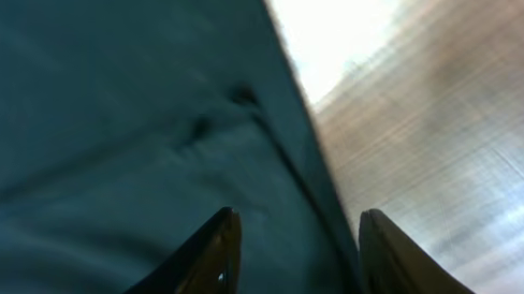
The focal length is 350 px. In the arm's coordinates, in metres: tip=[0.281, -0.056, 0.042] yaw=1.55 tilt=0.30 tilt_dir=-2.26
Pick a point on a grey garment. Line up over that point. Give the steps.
Grey garment: at (135, 127)
Spot straight below the gripper: (328, 155)
Offset right in the picture ≈ -0.092 m
Offset up in the picture ≈ 0.004 m
Picture right, in the arm's axes = (cos(yaw), sin(yaw)) = (cos(1.55), sin(1.55)) = (0.021, 1.000)
Picture up, in the arm's axes = (-sin(yaw), cos(yaw)) = (-1.000, 0.021)
Move = offset right × picture right + offset up × picture up = -0.092 × (0.021, 1.000) + 0.004 × (-1.000, 0.021) = (-0.006, -0.092) m
Target = tip + move = (0.281, -0.056) + (-0.006, -0.092) = (0.275, -0.148) m
Distance to move = √((-0.006)² + (-0.092)²) = 0.092 m
Lined up already (within 0.02 m)? 0.092 ≥ 0.02, so no
